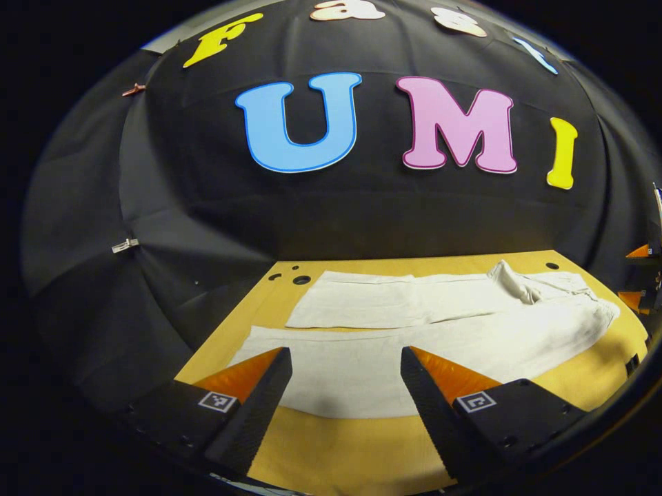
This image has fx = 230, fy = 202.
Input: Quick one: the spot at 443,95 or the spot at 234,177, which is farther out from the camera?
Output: spot at 234,177
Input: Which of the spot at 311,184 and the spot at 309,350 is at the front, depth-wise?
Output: spot at 309,350
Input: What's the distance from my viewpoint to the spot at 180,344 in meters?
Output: 0.592
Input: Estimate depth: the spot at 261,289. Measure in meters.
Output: 0.593
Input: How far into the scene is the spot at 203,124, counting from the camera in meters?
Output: 0.480
